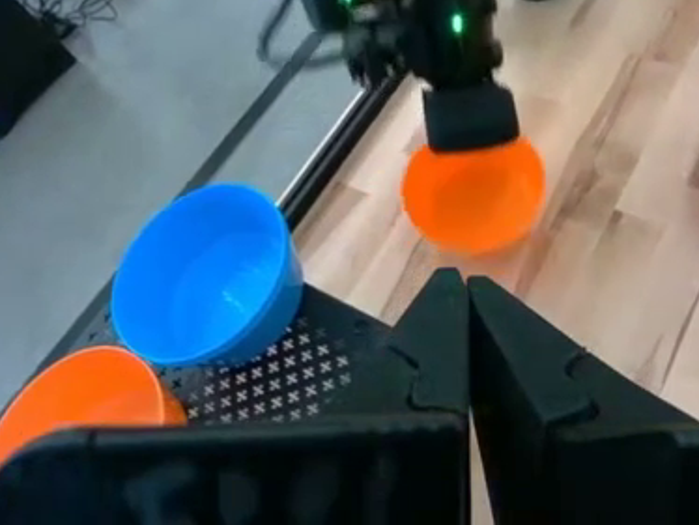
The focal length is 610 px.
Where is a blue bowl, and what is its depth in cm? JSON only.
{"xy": [210, 275], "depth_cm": 41.2}
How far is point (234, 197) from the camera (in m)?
0.406
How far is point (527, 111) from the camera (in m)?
0.602
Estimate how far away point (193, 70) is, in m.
2.286
